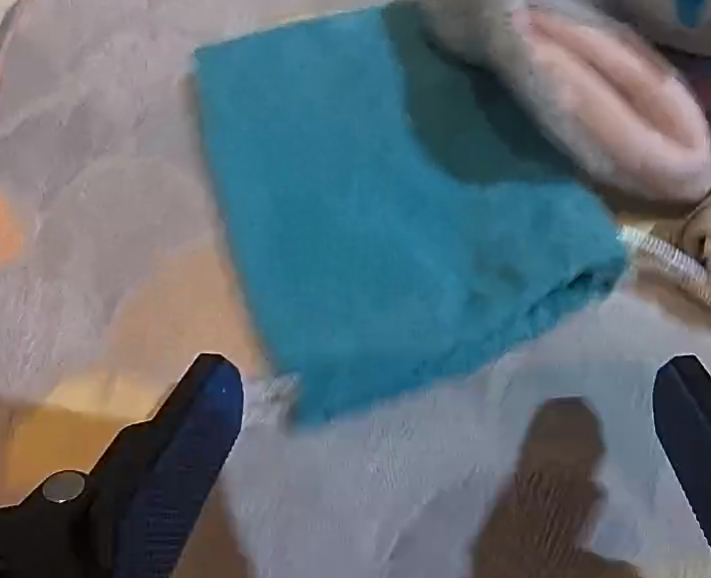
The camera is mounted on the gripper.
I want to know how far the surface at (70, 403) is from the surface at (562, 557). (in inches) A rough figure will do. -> 5 inches
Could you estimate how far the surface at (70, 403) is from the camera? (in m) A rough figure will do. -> 0.15 metres
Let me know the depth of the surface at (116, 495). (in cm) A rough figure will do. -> 8 centimetres
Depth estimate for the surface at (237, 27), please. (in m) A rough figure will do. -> 0.21 metres
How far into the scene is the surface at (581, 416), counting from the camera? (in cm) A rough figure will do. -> 13 centimetres
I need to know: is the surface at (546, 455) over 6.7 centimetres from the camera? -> yes
